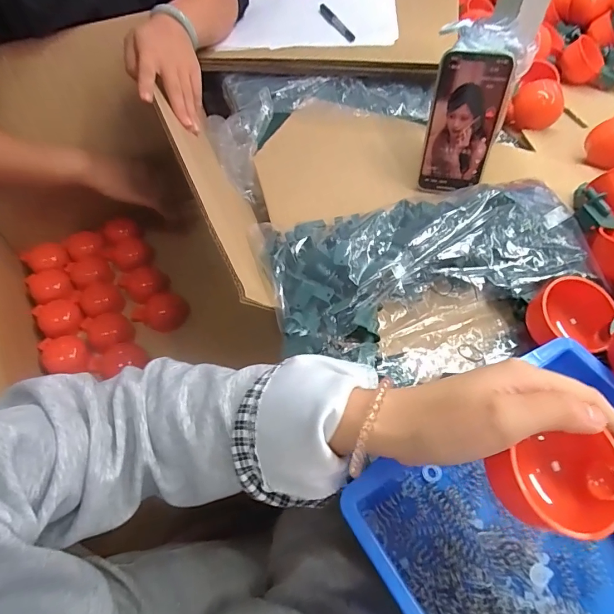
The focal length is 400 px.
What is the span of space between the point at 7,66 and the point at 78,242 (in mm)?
271

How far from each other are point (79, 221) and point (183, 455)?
0.563 metres

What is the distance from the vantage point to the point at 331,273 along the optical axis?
0.376 meters

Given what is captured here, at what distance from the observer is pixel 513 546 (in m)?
0.285

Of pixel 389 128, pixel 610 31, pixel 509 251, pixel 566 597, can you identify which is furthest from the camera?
pixel 610 31

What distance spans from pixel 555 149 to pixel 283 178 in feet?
1.249

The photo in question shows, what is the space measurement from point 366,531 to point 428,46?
692 millimetres

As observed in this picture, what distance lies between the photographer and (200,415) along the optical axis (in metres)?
0.267

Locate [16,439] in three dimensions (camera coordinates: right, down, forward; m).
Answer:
(-0.162, 0.074, 0.223)

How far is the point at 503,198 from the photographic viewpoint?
39.2cm

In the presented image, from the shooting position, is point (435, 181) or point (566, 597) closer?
point (566, 597)

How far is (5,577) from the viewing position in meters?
0.225

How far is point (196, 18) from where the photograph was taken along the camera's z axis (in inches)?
26.48

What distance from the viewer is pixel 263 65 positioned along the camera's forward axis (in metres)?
0.661

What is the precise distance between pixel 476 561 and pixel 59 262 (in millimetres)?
719

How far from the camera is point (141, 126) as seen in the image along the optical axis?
72.8 cm

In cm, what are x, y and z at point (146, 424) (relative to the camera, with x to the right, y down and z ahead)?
(-11.2, 8.2, 27.9)

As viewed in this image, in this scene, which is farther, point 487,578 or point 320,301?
point 320,301

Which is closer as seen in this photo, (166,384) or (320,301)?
(166,384)

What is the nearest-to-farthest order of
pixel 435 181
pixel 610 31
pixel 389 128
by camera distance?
pixel 435 181 < pixel 389 128 < pixel 610 31

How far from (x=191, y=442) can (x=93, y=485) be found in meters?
0.065

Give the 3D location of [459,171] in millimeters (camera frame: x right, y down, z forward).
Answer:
(181, -161, 477)

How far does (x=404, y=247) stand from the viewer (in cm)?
38.4
